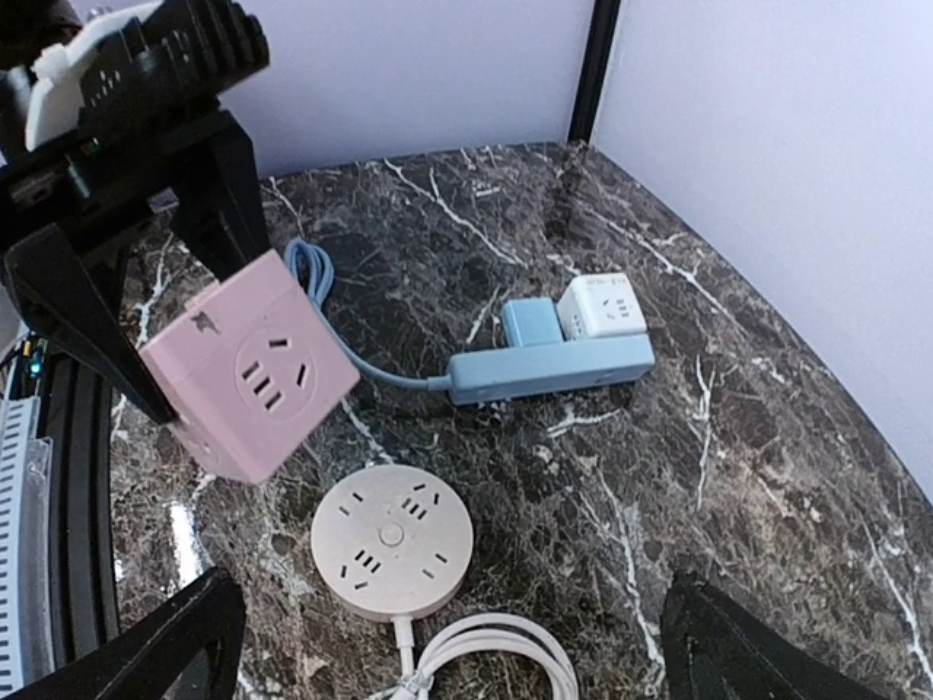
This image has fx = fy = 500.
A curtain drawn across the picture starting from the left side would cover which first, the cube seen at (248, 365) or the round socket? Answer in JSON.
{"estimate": "the cube"}
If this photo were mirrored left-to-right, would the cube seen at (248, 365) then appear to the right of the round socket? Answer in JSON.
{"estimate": "yes"}
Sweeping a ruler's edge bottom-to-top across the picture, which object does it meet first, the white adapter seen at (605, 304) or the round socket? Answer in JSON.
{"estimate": "the round socket"}
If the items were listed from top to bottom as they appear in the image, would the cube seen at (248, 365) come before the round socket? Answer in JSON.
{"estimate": "yes"}
